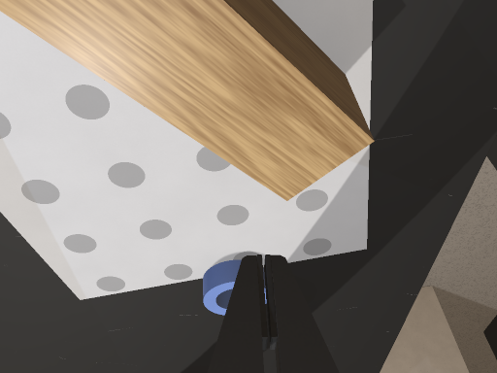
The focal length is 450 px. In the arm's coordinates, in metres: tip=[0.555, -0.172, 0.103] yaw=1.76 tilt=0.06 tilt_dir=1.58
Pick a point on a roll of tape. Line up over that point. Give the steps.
Roll of tape: pixel (219, 283)
Spot straight below the gripper: (243, 118)
Gap right in the picture ≈ -0.012 m
Gap up in the picture ≈ -0.178 m
Picture right, in the arm's axes = (cos(yaw), sin(yaw)) = (cos(1.76), sin(1.76)) = (-0.188, 0.982)
Picture up, in the arm's axes = (-sin(yaw), cos(yaw)) = (-0.982, -0.188)
Move = gap right * picture right + gap up * picture up = -0.012 * (-0.188, 0.982) + (-0.178) * (-0.982, -0.188) = (0.177, 0.022) m
Target = tip + move = (0.555, -0.172) + (0.177, 0.022) = (0.732, -0.150) m
Length of the move = sqrt(0.177^2 + 0.022^2) = 0.178 m
Lined up to begin with (within 0.02 m)? 0.178 >= 0.02, so no
